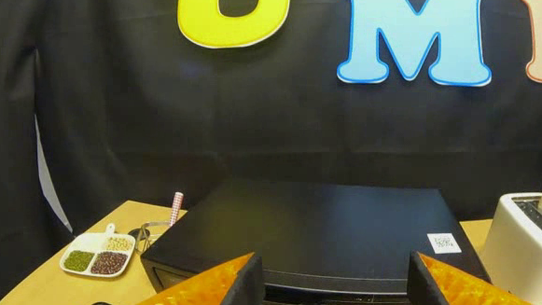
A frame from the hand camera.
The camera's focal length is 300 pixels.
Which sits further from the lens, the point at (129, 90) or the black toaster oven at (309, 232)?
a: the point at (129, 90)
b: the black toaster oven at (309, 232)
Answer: a
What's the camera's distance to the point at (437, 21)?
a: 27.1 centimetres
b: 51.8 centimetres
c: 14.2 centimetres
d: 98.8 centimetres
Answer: b
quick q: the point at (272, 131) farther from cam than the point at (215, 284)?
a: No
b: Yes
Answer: b
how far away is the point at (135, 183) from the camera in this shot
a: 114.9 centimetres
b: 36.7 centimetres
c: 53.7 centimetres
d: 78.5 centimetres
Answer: d
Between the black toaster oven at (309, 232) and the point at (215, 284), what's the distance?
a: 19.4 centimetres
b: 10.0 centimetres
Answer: a
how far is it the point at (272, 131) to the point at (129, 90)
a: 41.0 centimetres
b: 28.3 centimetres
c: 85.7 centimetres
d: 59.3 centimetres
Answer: a
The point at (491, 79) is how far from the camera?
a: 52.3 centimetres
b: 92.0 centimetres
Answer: a
